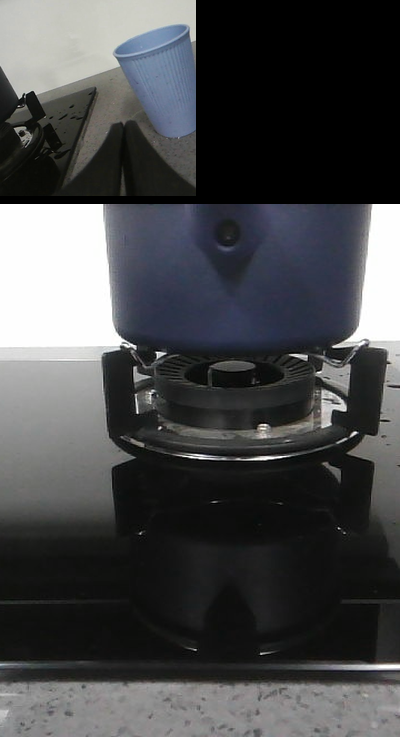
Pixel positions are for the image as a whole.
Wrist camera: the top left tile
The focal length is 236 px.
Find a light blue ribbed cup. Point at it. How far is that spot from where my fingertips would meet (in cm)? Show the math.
Where the fingertips would meet: at (126, 139), depth ≈ 11.7 cm
Light blue ribbed cup: at (161, 85), depth ≈ 22.4 cm
Ahead = object depth - fingertip depth = 22.4 - 11.7 = 10.7 cm
Right of the fingertips ≈ 3.4 cm
Down from the fingertips ≈ -2.2 cm
Distance = √(ahead² + right² + down²) = √(10.7² + 3.4² + (-2.2)²) = 11.4 cm
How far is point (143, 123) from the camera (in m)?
0.306
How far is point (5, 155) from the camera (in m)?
0.321
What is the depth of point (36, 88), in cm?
59.7
